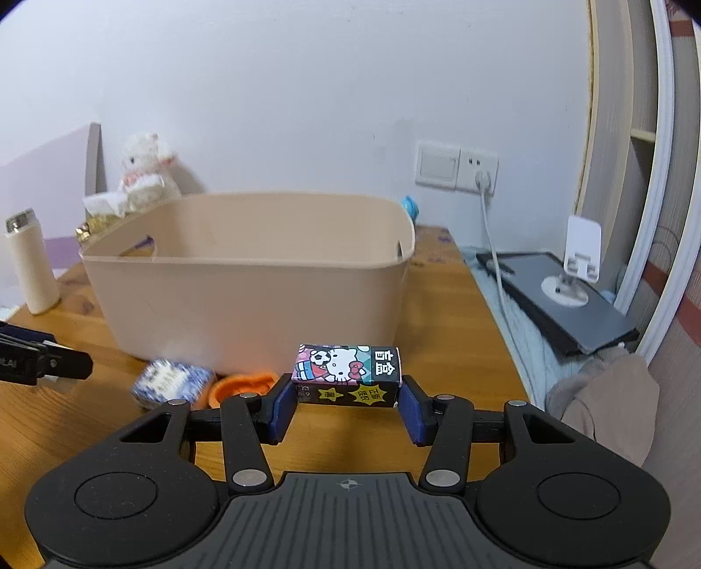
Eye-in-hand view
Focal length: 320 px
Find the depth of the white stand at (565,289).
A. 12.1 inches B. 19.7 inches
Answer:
B.
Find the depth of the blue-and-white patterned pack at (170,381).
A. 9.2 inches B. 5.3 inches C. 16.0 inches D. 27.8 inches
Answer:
A.
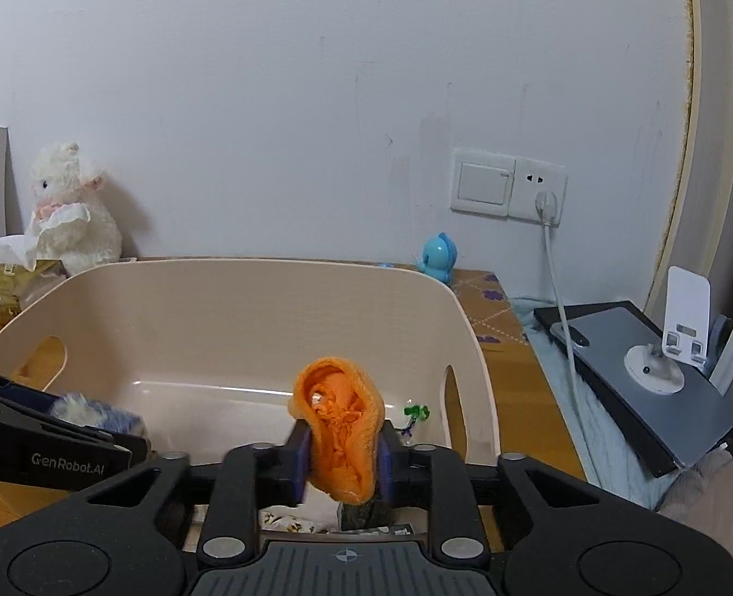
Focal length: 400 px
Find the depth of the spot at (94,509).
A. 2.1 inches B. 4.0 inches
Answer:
A.
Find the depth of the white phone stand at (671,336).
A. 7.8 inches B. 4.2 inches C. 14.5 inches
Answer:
C.
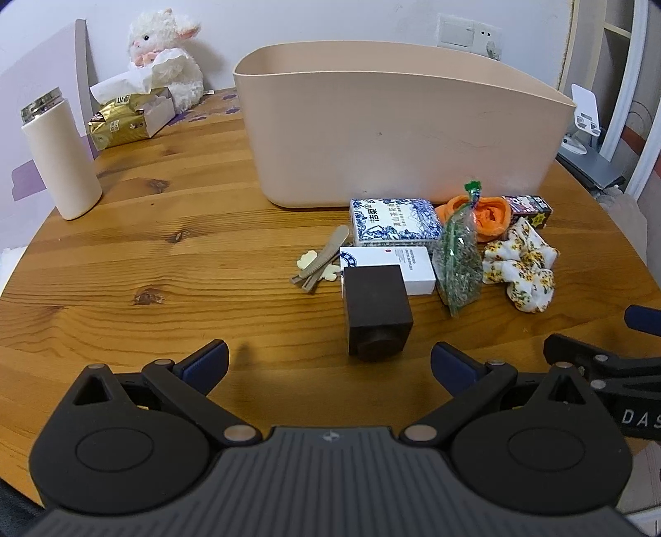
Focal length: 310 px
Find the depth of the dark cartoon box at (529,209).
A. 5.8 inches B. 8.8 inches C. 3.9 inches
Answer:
B.
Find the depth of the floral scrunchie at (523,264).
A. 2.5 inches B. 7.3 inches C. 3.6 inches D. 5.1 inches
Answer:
B.
